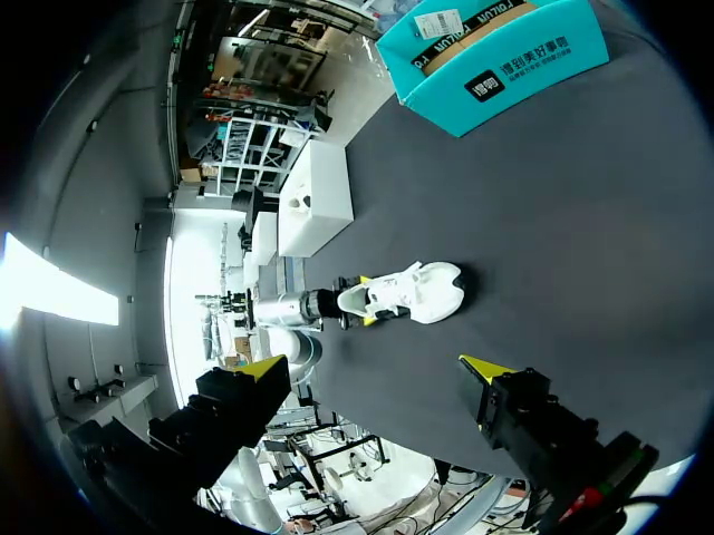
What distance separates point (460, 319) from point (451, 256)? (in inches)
4.6 in
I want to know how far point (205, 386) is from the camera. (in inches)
2.5 in
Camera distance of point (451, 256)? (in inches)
16.7 in
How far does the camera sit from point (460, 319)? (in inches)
16.0 in
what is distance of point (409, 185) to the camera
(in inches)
20.0 in
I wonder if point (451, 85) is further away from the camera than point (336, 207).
no
